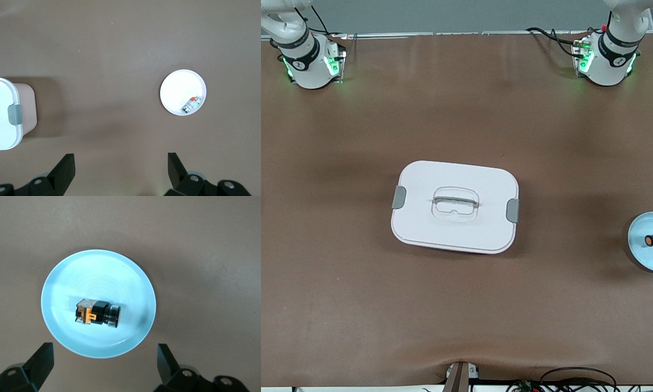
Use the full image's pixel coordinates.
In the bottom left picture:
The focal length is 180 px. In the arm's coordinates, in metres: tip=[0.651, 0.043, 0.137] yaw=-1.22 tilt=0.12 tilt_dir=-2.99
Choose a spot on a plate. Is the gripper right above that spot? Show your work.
Plate: at (128, 279)
Going straight down, the gripper lands at: (111, 313)
Error right in the picture ≈ 0.029 m
Error up in the picture ≈ 0.046 m
Picture right, in the arm's axes = (cos(yaw), sin(yaw)) = (cos(-1.22), sin(-1.22)) = (0.344, -0.939)
Picture up, in the arm's axes = (-sin(yaw), cos(yaw)) = (0.939, 0.344)
Move = error right · picture right + error up · picture up = 0.029 · (0.344, -0.939) + 0.046 · (0.939, 0.344) = (0.053, -0.011) m
New position = tip + move = (0.651, 0.043) + (0.053, -0.011) = (0.704, 0.032) m
Length of the move = √(0.053² + (-0.011)²) = 0.054 m
Lined up (within 0.02 m)? 0.054 ≥ 0.02, so no
